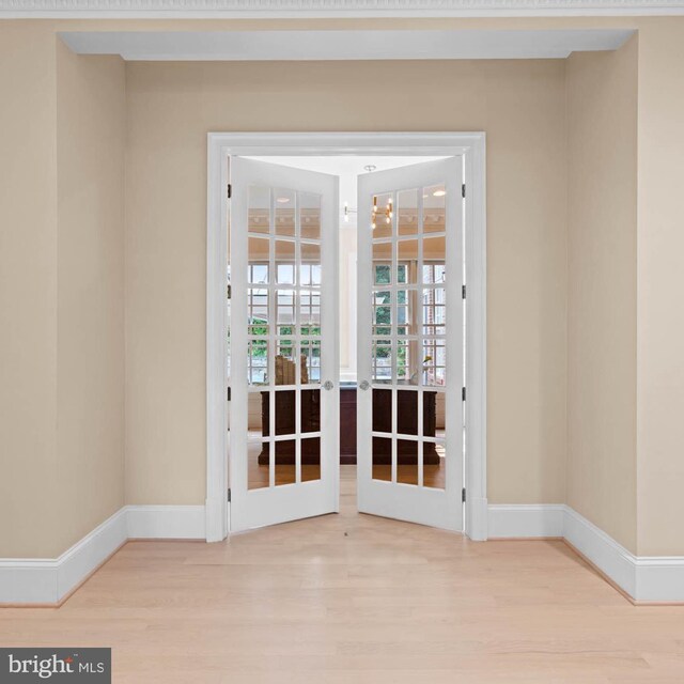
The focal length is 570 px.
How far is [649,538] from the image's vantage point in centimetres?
260

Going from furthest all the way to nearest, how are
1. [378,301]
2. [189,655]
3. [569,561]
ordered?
[378,301], [569,561], [189,655]

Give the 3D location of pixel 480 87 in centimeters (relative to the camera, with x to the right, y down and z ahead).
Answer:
(82, -151, 338)

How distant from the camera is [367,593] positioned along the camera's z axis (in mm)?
2672

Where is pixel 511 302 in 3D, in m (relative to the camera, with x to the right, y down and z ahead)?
(1.00, -0.23, 3.39)

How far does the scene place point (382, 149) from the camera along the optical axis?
3.42 metres

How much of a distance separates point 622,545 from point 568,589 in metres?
0.33

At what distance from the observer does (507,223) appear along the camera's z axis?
3.38 meters

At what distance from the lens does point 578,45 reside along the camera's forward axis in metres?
2.73

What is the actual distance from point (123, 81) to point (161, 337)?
151 centimetres

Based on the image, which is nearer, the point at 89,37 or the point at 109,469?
the point at 89,37

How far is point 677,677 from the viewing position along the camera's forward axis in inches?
79.8

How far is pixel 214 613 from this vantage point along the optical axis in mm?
2475

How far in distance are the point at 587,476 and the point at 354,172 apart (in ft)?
12.6

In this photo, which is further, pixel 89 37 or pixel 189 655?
pixel 89 37

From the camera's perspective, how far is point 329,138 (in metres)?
3.38

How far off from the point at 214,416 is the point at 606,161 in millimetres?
2532

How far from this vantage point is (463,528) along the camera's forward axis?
347cm

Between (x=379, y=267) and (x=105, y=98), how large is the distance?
6.11 feet

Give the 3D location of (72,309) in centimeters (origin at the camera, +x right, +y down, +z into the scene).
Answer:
(-129, -16, 273)

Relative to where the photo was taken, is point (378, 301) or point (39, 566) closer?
point (39, 566)

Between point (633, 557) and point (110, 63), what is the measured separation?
3.67 metres

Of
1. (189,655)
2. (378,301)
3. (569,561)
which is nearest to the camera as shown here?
(189,655)
